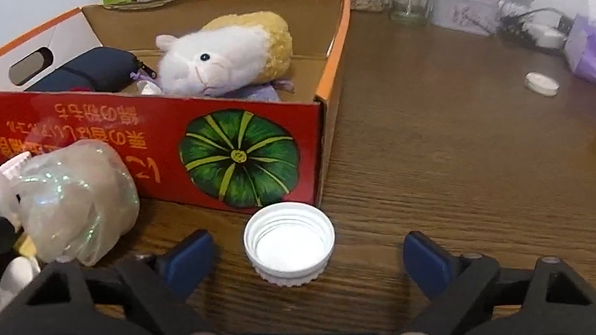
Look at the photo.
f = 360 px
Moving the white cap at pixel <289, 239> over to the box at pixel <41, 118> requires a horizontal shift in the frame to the left.
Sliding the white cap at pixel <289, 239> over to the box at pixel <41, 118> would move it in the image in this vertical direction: up.
